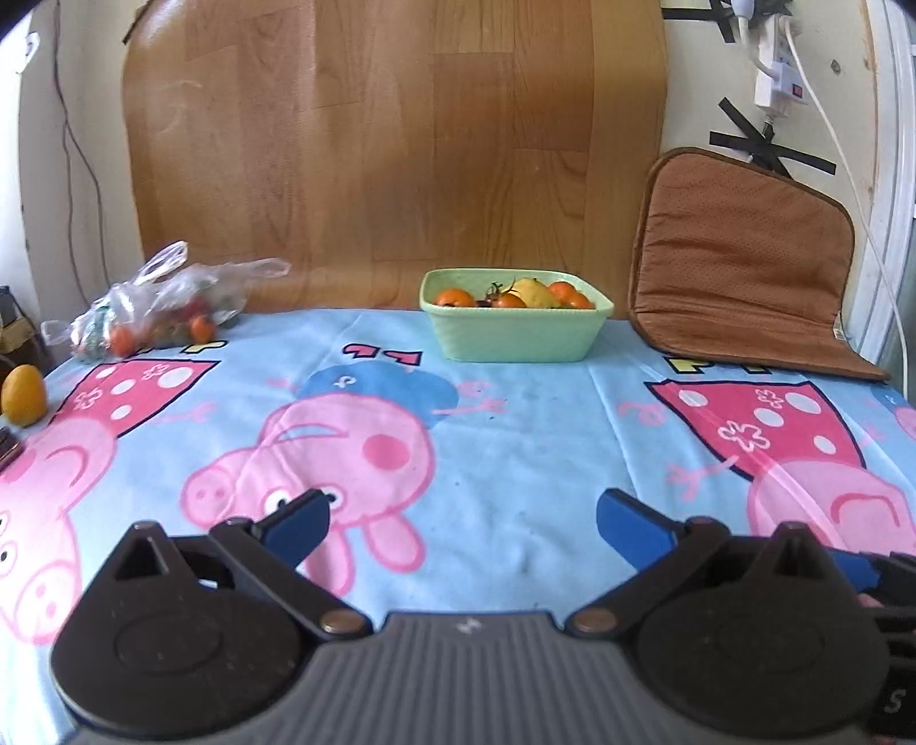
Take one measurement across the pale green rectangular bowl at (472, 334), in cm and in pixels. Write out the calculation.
Actual span ≈ 15.2 cm
Edges: (428, 314), (607, 316)
Span in pixels = √((607 - 428)² + (316 - 314)²) = 179 px
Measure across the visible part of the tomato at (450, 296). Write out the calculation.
Actual span ≈ 3.2 cm
Edges: (437, 296), (473, 298)
Span in pixels = √((473 - 437)² + (298 - 296)²) = 36 px
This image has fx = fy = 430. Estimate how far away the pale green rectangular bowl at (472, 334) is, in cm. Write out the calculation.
Distance from the camera = focal length × actual span / span in pixels = 430 × 15.2 / 179 = 36.5 cm
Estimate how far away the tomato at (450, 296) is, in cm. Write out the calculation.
Distance from the camera = focal length × actual span / span in pixels = 430 × 3.2 / 36 = 38.2 cm
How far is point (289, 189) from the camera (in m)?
0.478
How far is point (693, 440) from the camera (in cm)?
26.8
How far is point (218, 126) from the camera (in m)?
0.422
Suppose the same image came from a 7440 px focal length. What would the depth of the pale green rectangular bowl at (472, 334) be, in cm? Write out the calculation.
Distance from the camera = focal length × actual span / span in pixels = 7440 × 15.2 / 179 = 631.8 cm
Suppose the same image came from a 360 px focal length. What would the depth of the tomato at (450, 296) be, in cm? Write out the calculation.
Distance from the camera = focal length × actual span / span in pixels = 360 × 3.2 / 36 = 32.0 cm
